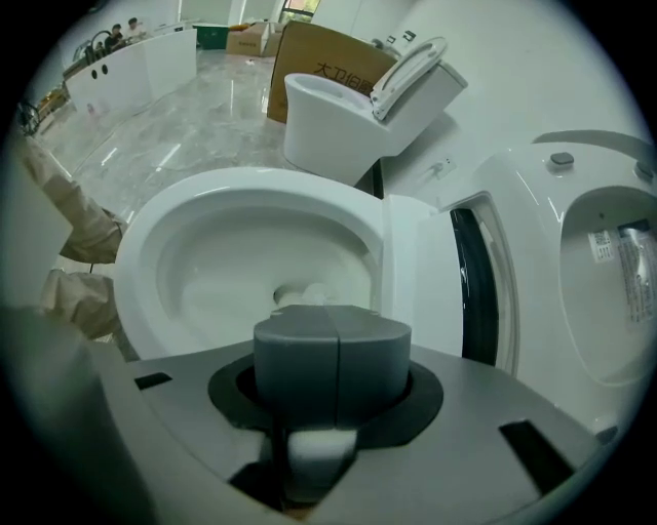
[request] I want to know how far the bowl at (206, 196) is from the camera. (Unit: centimetres)
[reply] approximately 17.3 centimetres
